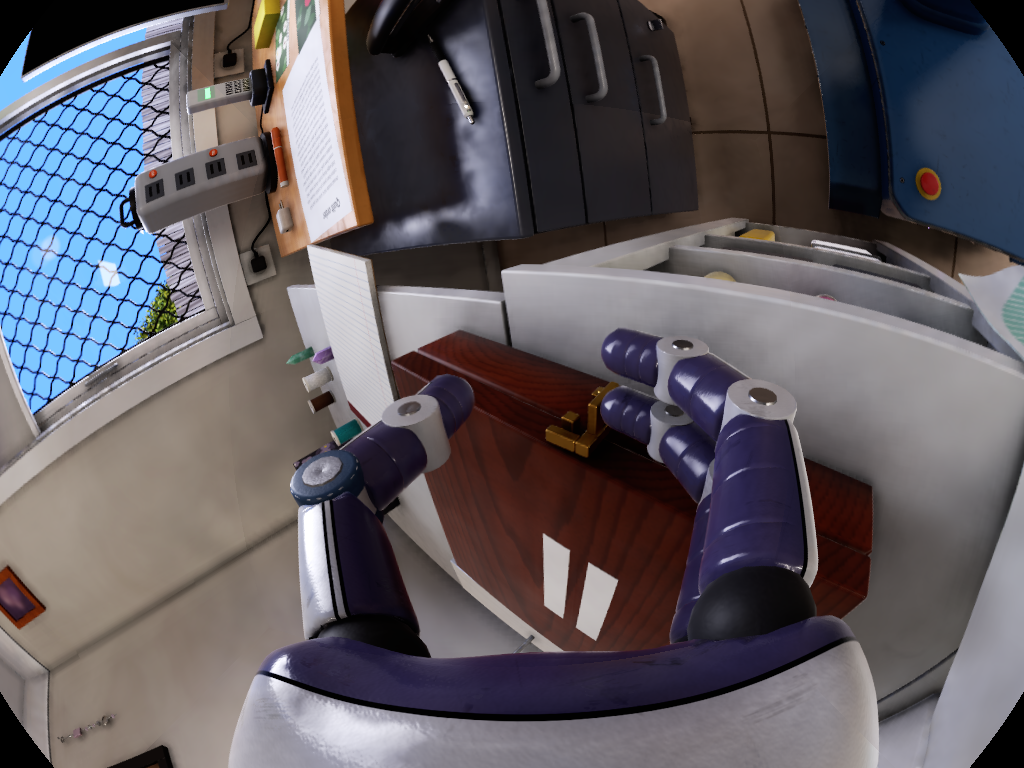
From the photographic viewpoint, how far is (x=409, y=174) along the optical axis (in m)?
0.384

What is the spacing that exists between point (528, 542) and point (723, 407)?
159 mm

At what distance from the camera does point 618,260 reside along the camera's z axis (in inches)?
8.83

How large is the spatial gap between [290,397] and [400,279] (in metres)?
0.470

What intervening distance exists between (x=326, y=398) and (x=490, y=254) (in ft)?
2.590

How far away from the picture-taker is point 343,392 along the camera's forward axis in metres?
0.622

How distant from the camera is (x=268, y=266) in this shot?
719 mm

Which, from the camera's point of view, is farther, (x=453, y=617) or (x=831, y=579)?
(x=453, y=617)

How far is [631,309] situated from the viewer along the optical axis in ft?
0.513

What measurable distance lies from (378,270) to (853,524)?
1080mm

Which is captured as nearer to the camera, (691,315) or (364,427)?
(691,315)

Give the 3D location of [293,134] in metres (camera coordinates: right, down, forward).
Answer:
(-0.345, -0.393, 0.397)

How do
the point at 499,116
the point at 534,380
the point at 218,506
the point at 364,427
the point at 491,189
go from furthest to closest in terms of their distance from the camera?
the point at 218,506
the point at 364,427
the point at 491,189
the point at 499,116
the point at 534,380

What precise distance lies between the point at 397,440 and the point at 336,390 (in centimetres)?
65.2

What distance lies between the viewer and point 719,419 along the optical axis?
0.075 meters

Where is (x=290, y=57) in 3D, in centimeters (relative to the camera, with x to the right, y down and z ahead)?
(-34.5, -50.8, 31.6)

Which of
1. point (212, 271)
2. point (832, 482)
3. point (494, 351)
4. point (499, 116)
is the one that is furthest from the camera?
point (212, 271)

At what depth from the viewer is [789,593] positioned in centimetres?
3.0

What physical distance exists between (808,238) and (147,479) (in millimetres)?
1599

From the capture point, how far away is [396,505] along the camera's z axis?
2.210 ft

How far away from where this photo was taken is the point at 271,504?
2.799ft

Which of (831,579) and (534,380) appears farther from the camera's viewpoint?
(534,380)

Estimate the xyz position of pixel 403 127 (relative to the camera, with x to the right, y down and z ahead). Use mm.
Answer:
(-134, -316, 351)
